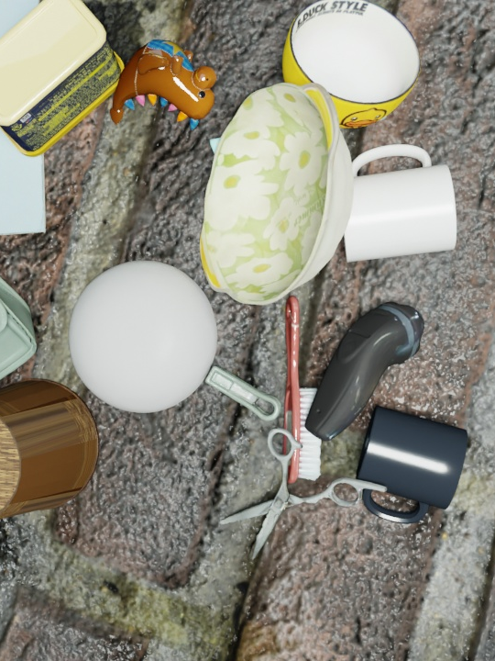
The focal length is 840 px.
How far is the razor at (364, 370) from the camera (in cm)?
74.4
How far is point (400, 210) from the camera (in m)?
0.708
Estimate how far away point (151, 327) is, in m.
0.786
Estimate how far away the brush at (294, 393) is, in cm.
77.4
